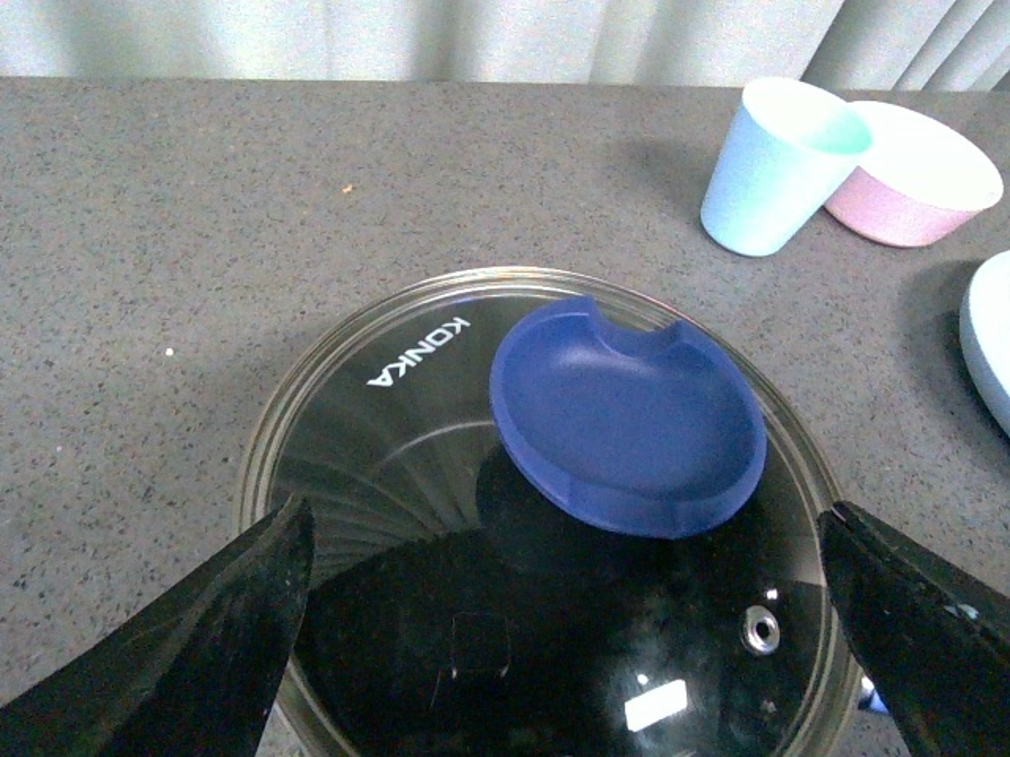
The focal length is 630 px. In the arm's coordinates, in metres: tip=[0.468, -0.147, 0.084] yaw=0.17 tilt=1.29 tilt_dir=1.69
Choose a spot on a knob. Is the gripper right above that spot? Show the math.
Knob: at (627, 413)
Going straight down, the gripper lands at: (447, 745)
Offset right in the picture ≈ 0.021 m
Offset up in the picture ≈ 0.037 m
Picture right, in the arm's axes = (cos(yaw), sin(yaw)) = (cos(0.17), sin(0.17)) = (0.986, 0.169)
Picture up, in the arm's axes = (-sin(yaw), cos(yaw)) = (-0.169, 0.986)
Move = offset right × picture right + offset up × picture up = 0.021 × (0.986, 0.169) + 0.037 × (-0.169, 0.986) = (0.014, 0.040) m
Goal = tip + move = (0.468, -0.147) + (0.014, 0.040) = (0.482, -0.107) m
Distance to move = √(0.014² + 0.040²) = 0.042 m
Lined up (within 0.02 m)? 0.042 ≥ 0.02, so no
